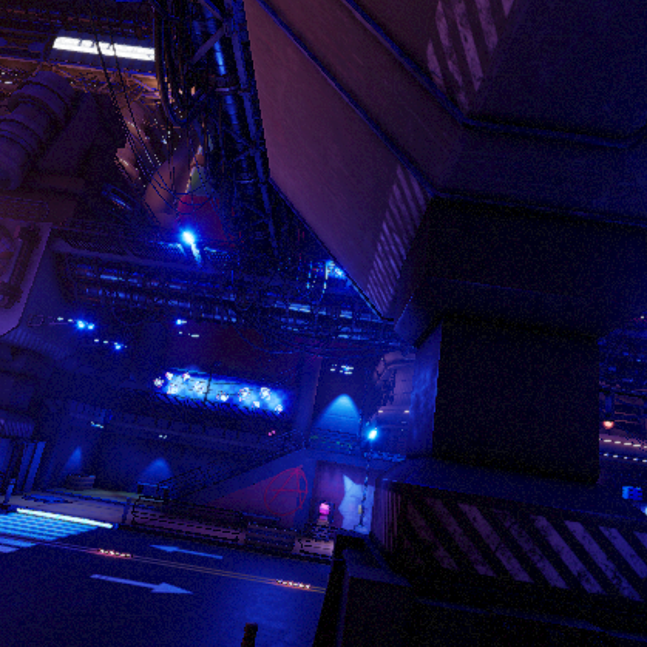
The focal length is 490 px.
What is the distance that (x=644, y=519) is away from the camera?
573 cm

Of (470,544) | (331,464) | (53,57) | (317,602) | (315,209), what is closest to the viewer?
(470,544)

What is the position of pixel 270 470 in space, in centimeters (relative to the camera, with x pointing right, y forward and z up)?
(-302, 2850, -843)

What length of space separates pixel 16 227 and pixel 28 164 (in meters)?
8.43

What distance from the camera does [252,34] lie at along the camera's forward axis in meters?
8.64

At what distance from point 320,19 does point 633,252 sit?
5.20 meters

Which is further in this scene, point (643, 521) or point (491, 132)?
point (643, 521)

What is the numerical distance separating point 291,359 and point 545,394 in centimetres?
3813

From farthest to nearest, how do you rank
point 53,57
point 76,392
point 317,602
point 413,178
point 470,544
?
1. point 53,57
2. point 76,392
3. point 317,602
4. point 413,178
5. point 470,544

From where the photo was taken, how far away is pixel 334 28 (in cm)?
636

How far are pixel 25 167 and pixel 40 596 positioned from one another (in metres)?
26.5

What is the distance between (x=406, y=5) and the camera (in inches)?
197

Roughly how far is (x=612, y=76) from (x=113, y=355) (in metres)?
37.3

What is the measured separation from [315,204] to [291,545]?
16.5m

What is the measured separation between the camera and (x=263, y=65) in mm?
9060

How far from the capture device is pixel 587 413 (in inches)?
257

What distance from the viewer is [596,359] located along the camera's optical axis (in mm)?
6730

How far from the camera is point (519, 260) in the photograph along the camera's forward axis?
659 centimetres

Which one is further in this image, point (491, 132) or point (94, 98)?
point (94, 98)

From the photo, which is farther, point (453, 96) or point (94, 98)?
point (94, 98)

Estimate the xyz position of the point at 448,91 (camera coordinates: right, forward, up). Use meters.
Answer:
(1.33, 5.25, 2.47)

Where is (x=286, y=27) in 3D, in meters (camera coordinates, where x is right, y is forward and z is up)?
(-0.56, 7.37, 4.46)

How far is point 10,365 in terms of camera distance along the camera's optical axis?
25.6 meters
